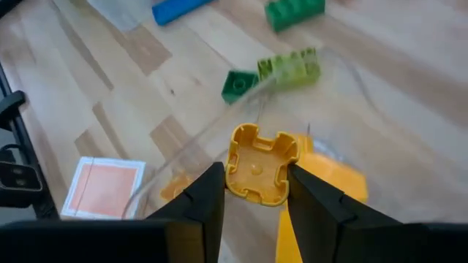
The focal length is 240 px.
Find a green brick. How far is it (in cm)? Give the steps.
Location: (241, 79)
Endpoints: (221, 94), (249, 72)
Span in pixels = sqrt((249 - 221)**2 + (94 - 72)**2) = 36 px
Real span ~ 3.8 cm
Distance = focal length * real span / span in pixels = 240 * 3.8 / 36 = 25.3 cm
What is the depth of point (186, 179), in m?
0.23
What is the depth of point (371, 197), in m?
0.20
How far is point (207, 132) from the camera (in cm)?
26.9
